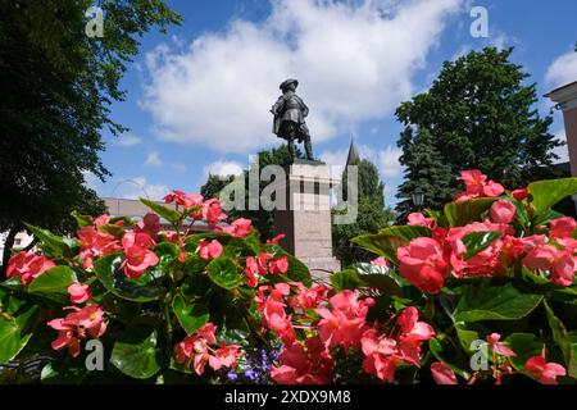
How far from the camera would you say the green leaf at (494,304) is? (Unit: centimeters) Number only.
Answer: 55.5
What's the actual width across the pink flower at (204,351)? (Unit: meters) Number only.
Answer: 0.070
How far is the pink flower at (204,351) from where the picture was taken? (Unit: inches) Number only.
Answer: 24.0
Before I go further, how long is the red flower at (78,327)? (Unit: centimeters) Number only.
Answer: 6.4
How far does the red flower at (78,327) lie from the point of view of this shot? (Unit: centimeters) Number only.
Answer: 60.7
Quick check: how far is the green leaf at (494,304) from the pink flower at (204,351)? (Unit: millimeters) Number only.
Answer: 301
